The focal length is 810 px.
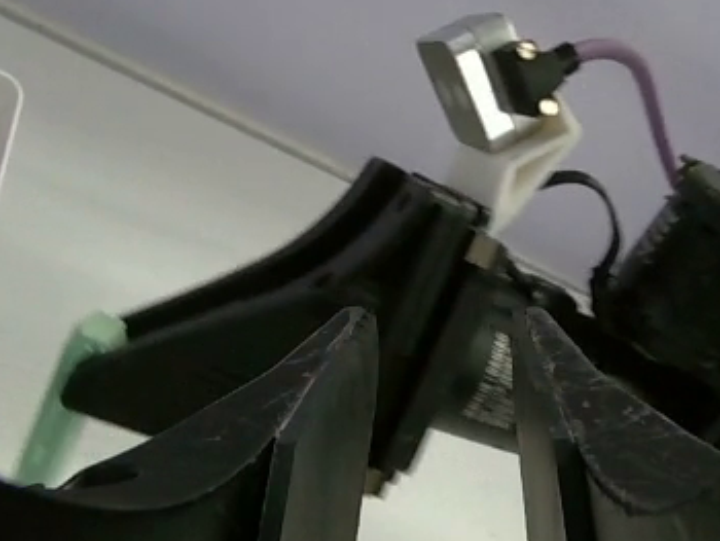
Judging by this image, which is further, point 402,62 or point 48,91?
point 402,62

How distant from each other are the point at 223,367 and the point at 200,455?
161 mm

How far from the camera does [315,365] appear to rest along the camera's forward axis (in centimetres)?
11.3

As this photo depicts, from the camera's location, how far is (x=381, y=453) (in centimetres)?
24.5

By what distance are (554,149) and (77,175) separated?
1.240 feet

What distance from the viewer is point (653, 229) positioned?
10.02 inches

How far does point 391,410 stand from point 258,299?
0.170ft

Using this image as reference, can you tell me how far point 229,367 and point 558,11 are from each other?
0.58 m

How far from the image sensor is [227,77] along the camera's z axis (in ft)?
2.38

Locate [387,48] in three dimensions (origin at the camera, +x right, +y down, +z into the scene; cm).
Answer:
(2.6, -20.1, 72.3)

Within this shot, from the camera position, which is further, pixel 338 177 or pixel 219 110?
pixel 338 177

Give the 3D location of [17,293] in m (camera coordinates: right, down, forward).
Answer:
(-0.180, 0.011, 0.456)

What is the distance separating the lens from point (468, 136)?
0.26m

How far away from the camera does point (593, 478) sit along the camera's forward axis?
69 mm

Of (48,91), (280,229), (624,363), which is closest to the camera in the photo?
(624,363)

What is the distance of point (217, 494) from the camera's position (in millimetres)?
67

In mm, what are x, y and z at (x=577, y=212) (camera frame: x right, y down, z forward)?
(249, -66, 900)

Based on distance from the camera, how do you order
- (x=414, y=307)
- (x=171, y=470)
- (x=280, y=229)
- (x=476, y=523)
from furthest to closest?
(x=280, y=229), (x=476, y=523), (x=414, y=307), (x=171, y=470)

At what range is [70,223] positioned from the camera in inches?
20.17

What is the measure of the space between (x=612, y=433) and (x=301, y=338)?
163mm

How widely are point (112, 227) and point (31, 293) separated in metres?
0.08

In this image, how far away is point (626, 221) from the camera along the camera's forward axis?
0.92 metres
